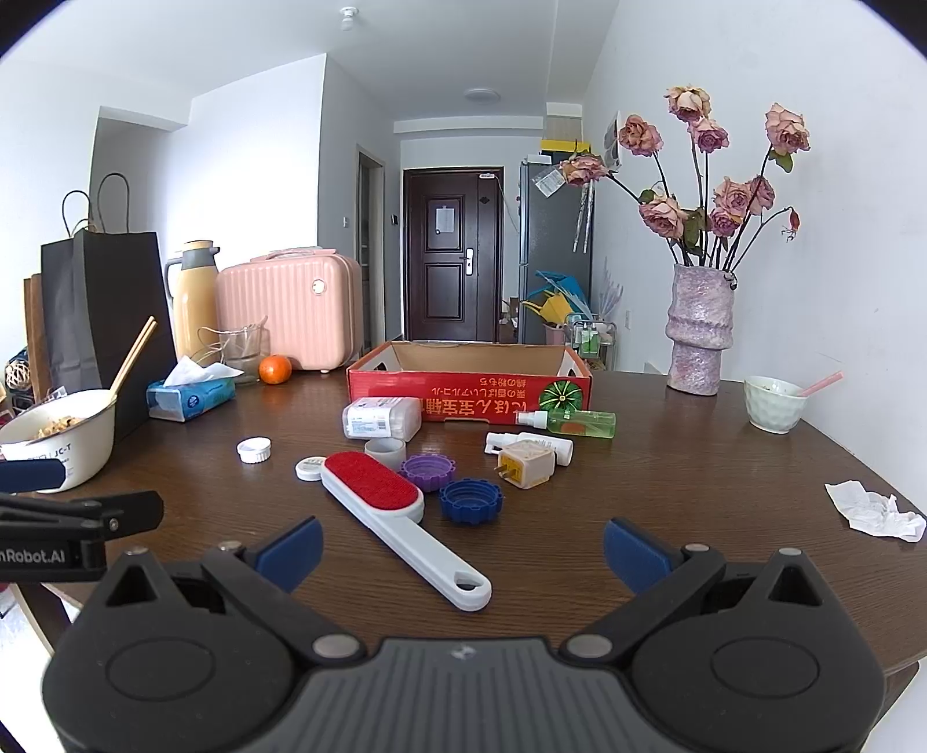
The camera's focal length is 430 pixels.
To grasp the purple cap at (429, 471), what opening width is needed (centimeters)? 5.1 cm
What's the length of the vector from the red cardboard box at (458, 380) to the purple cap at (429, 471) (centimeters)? 17.3 cm
